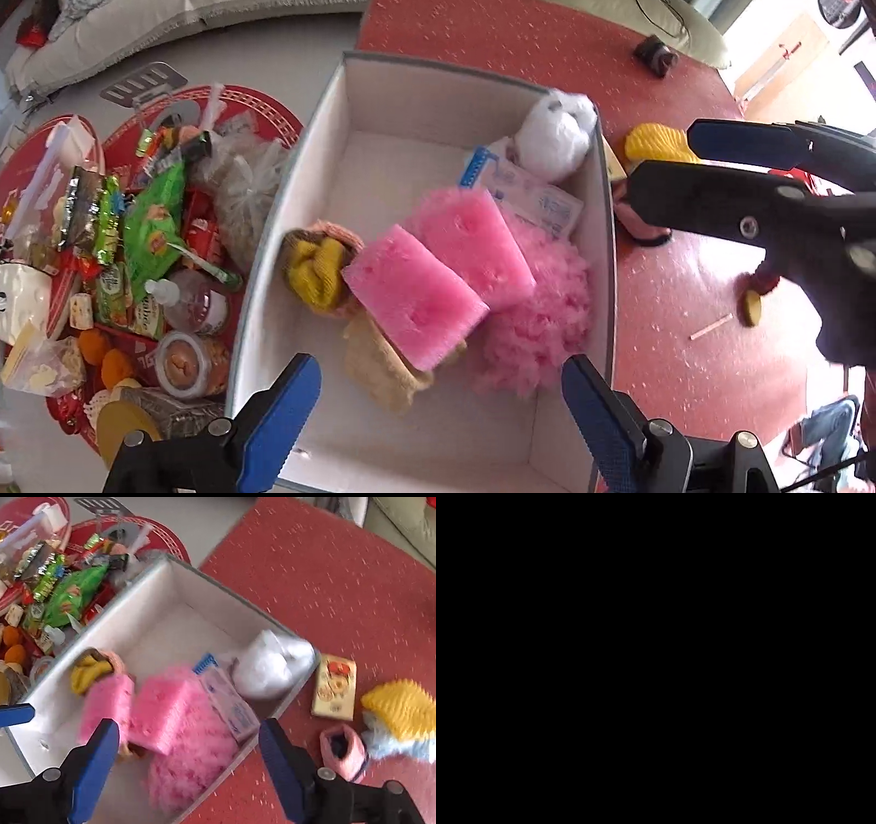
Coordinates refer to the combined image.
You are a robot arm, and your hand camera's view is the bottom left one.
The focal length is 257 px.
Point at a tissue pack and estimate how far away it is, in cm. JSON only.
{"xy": [230, 703], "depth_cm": 24.8}
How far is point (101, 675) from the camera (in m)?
0.26
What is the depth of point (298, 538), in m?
0.39
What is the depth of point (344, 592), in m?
0.34
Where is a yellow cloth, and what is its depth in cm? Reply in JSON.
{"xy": [88, 674], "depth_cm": 25.5}
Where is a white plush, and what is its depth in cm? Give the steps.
Position in the image: (265, 669)
Endpoints: (249, 644), (293, 687)
Apparent span = √((293 - 249)² + (687 - 644)²) = 62 px
True span ≈ 5.5 cm
Depth = focal length · true span / apparent span = 257 · 5.5 / 62 = 22.8 cm
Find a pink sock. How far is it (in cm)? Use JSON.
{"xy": [342, 750], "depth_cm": 21.7}
